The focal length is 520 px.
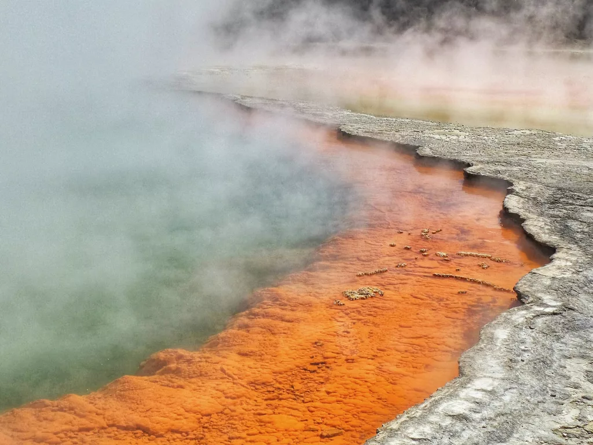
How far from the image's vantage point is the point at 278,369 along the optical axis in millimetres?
2732

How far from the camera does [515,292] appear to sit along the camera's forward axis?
9.82 feet

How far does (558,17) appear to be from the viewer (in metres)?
22.8

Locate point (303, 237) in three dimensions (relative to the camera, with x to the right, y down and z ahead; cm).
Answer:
(6, 13, 451)

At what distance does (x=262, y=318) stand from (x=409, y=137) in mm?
4135

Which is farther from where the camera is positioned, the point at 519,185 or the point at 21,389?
the point at 519,185

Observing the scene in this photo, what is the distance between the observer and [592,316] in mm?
2609

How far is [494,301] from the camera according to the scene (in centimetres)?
325

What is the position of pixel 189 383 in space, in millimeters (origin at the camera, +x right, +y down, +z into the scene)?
(-562, 844, 2705)

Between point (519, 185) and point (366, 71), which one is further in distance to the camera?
point (366, 71)

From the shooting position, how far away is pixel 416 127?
7.22 metres

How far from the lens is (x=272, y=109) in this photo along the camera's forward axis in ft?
27.1

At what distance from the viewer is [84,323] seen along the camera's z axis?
332 cm

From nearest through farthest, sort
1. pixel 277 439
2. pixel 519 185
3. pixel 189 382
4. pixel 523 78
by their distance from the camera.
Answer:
pixel 277 439
pixel 189 382
pixel 519 185
pixel 523 78

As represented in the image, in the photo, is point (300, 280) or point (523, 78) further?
point (523, 78)

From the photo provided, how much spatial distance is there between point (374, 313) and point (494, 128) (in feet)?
16.3

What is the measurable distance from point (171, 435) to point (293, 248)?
2172mm

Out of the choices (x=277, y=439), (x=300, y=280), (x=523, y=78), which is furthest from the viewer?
(x=523, y=78)

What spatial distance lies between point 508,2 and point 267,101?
19.9m

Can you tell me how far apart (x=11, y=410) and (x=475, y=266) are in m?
3.01

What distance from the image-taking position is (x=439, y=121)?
7.98 m

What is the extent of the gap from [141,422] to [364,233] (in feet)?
8.05

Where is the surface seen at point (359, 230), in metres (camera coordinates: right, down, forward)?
(0.54, 0.07, 4.42)
